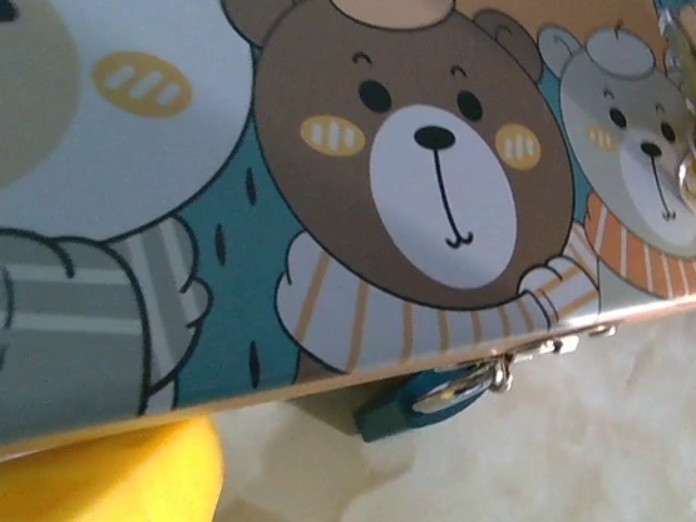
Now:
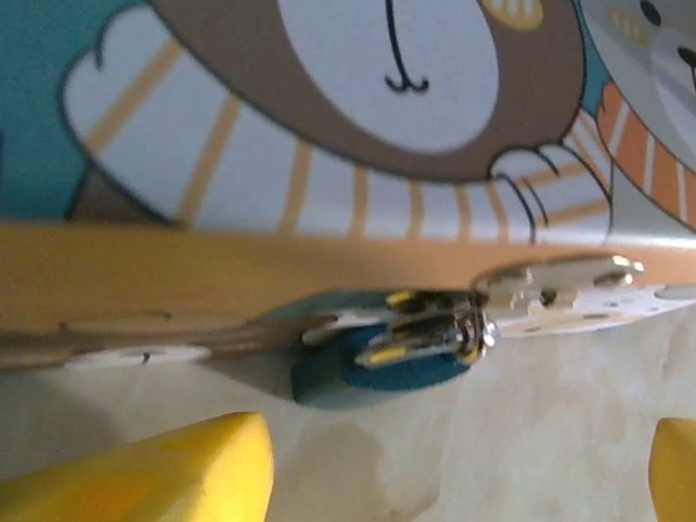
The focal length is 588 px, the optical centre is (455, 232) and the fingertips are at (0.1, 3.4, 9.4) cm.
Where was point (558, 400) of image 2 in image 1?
[526, 399]
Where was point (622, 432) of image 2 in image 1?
[583, 433]
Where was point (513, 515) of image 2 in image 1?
[477, 491]
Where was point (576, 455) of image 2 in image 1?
[539, 449]
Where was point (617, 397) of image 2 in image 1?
[581, 404]
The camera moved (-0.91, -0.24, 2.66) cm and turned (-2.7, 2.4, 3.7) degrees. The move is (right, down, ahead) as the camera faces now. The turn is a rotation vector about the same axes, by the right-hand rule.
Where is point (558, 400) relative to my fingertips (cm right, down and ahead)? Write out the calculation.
In image 1: (526, 399)
Lens distortion: small
With the camera's turn undone = (526, 399) rotated by (2.7, -2.4, -3.7) degrees = (510, 365)
Disparity in x = 510 - 558 = -48 px
Pixels from centre = 510 - 455 = 55 px
Depth = (focal length * move right - pixels from centre * move ahead) / disparity = (588 * (-0.91) - 55 * 2.66) / (-48) = (-535.08 - 146.3) / (-48) = -681.38 / (-48) = 14.2 cm
Right of the camera = (x - centre x) * depth / focal length = (558 - 455) * 14.2 / 588 = 2.5 cm
Down from the camera = (y - centre y) * depth / focal length = (400 - 232) * 14.2 / 588 = 4.1 cm
Offset = (right, down, depth) - fingertips = (2.5, 4.1, 14.2) - (0.1, 3.4, 9.4) = (2.4, 0.7, 4.8) cm
Between the fingers? no
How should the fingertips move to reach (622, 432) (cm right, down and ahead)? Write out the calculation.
In image 1: (583, 433)
Lens distortion: small
With the camera's turn undone = (583, 433) rotated by (2.7, -2.4, -3.7) degrees = (567, 393)
Disparity in x = 567 - 622 = -55 px
Pixels from centre = 567 - 455 = 112 px
Depth = (focal length * move right - pixels from centre * move ahead) / disparity = (588 * (-0.91) - 112 * 2.66) / (-55) = (-535.08 - 297.92) / (-55) = -833 / (-55) = 15.1 cm
Right of the camera = (x - centre x) * depth / focal length = (622 - 455) * 15.1 / 588 = 4.3 cm
Down from the camera = (y - centre y) * depth / focal length = (432 - 232) * 15.1 / 588 = 5.1 cm
Offset = (right, down, depth) - fingertips = (4.3, 5.1, 15.1) - (0.1, 3.4, 9.4) = (4.2, 1.7, 5.7) cm
Between the fingers? no
